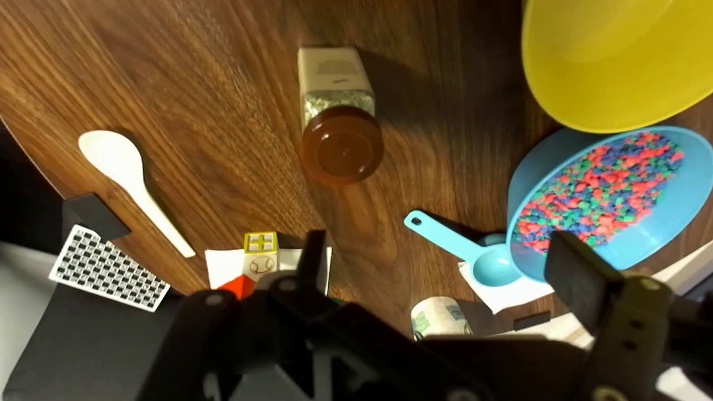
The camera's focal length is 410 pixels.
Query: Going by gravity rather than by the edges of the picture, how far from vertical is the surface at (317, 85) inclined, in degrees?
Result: 6 degrees.
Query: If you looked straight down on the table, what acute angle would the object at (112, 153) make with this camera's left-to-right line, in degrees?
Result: 71 degrees.
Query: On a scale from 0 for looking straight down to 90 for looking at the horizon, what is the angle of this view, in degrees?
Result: 40 degrees.
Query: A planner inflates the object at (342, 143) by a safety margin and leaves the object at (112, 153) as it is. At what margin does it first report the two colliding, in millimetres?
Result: 140 mm.
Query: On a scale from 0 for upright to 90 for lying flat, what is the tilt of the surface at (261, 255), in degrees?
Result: 1 degree.
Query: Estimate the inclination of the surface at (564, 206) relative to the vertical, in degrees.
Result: 86 degrees.
